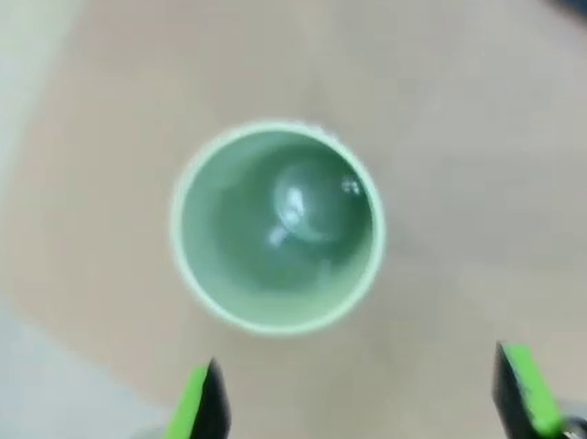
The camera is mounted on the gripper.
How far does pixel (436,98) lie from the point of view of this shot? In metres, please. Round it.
0.34 metres.
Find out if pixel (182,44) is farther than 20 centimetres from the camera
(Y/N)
Y.
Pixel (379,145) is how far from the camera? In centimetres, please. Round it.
35 centimetres.
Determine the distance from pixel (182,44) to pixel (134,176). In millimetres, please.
108 millimetres.
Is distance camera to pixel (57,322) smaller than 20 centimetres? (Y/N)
N.
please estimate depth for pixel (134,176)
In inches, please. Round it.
15 inches.
